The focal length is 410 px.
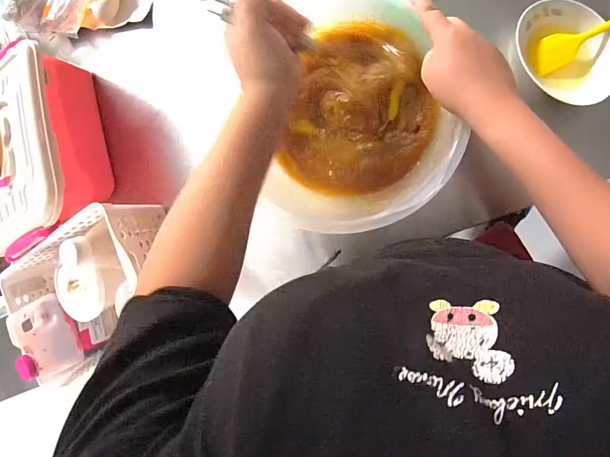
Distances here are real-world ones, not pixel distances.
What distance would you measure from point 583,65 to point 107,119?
635 mm

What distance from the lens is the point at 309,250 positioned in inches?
19.60

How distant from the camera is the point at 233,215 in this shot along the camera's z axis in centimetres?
31.7

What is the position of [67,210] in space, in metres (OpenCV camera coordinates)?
(-0.317, -0.031, 0.480)

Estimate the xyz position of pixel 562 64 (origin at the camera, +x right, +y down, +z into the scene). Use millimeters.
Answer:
(282, -200, 376)

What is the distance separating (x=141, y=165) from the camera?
1.814 ft

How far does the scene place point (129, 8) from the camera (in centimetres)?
51.2

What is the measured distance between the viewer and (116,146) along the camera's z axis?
0.547 meters

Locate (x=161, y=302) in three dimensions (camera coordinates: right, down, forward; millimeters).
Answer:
(-107, 52, 288)

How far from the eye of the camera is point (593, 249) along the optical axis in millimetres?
244

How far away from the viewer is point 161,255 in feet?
1.046

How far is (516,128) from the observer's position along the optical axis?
0.928 feet

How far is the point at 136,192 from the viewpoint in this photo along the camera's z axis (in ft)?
1.817
